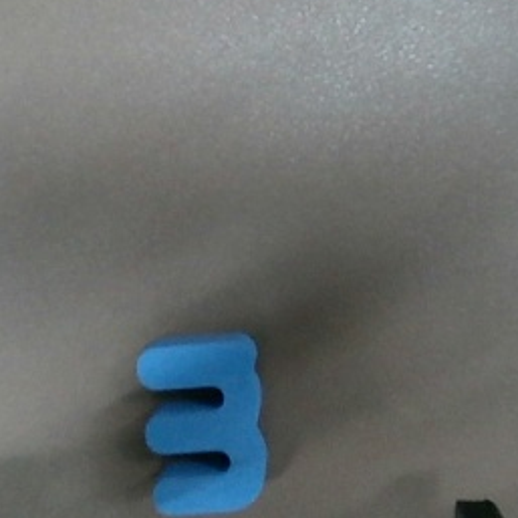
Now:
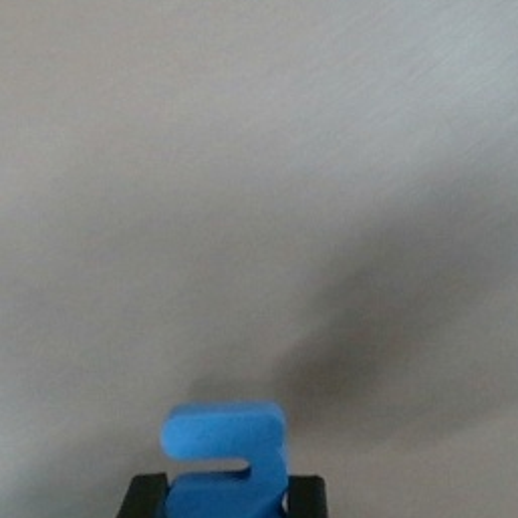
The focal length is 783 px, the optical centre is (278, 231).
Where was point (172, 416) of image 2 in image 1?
moved
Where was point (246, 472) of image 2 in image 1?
moved
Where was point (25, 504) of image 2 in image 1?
out of view
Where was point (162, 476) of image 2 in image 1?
on the gripper
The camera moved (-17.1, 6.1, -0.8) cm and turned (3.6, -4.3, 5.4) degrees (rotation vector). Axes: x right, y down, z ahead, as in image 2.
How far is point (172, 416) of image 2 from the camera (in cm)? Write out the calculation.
Match in image 1: it moved, so can't triangulate
Depth by eye ≈ 14.7 cm
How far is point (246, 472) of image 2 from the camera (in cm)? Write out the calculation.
Match in image 1: it moved, so can't triangulate
Depth by eye ≈ 15.0 cm
